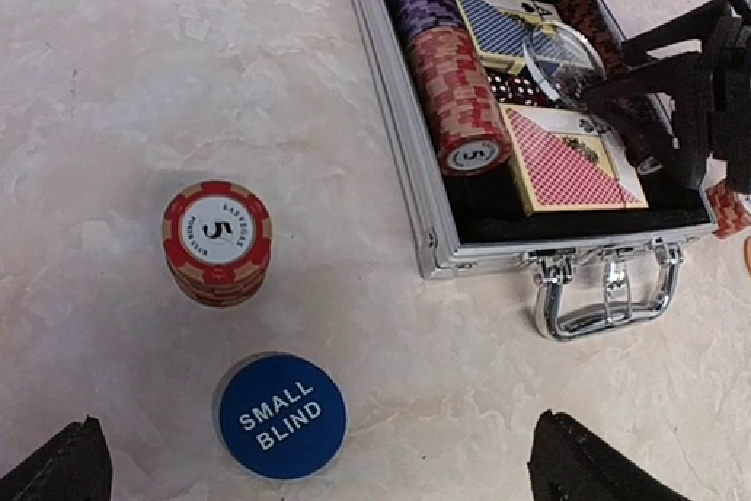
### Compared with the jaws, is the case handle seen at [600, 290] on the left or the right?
right

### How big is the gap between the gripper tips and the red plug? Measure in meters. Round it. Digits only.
not visible

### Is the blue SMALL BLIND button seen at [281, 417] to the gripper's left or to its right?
left

